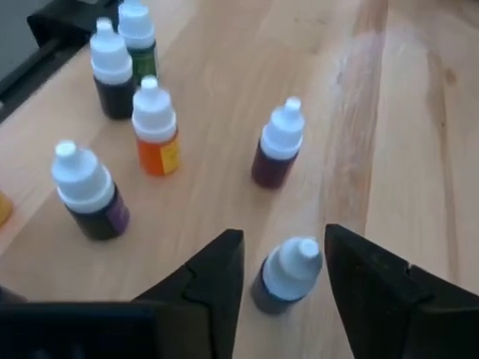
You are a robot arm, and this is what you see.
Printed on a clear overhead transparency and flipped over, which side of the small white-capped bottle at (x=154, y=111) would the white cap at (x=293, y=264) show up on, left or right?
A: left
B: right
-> A: left
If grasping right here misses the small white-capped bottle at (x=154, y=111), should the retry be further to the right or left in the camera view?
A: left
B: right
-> A: left
